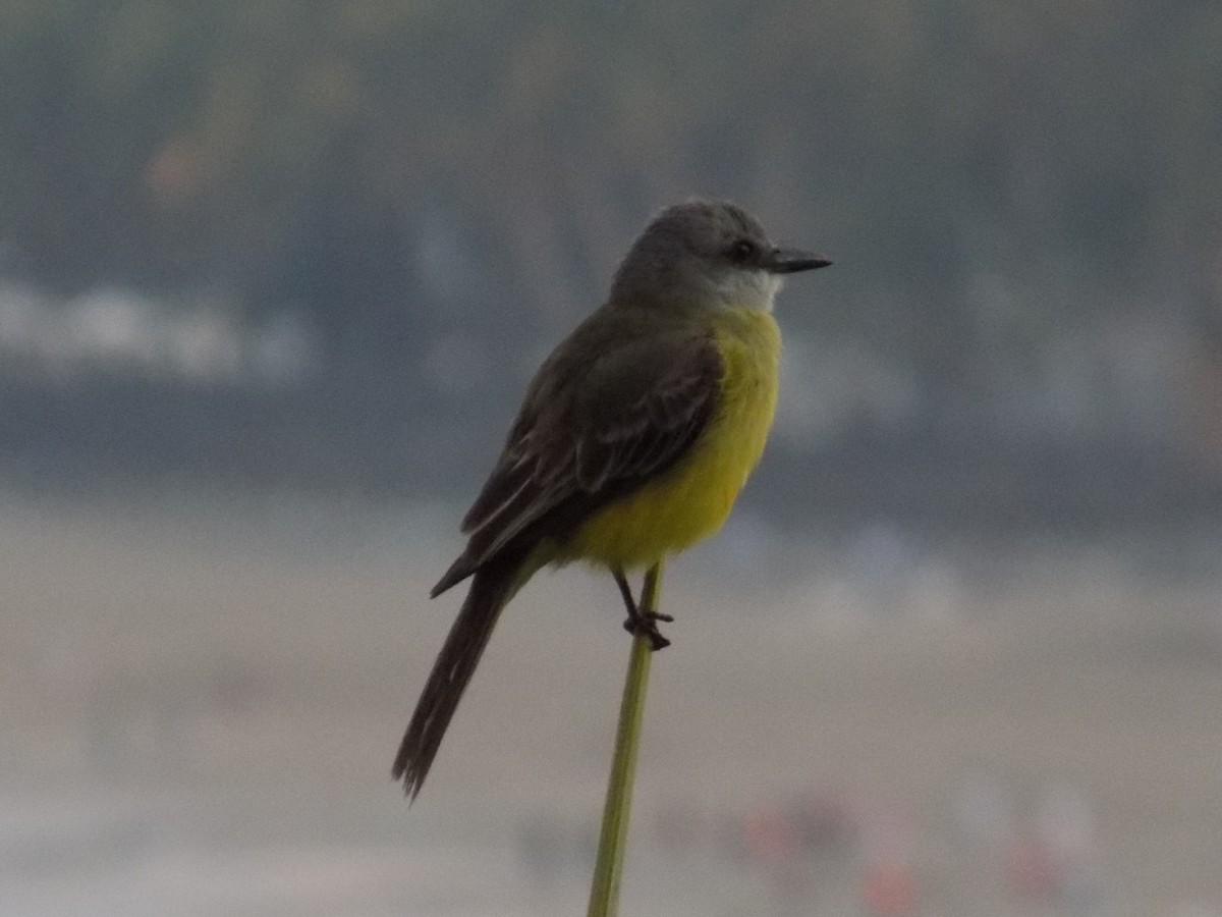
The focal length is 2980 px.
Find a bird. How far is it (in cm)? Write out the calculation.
Pixel: (625, 438)
Endpoints: (396, 775), (763, 232)
Apparent size = sqrt((763 - 396)^2 + (775 - 232)^2) = 655 px
Physical size: about 19.2 cm
Distance = focal length * physical size / apparent size = 2980 * 19.2 / 655 = 87.4 cm
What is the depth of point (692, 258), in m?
0.94
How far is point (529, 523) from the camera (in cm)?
81.7
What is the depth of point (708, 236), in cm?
94.2
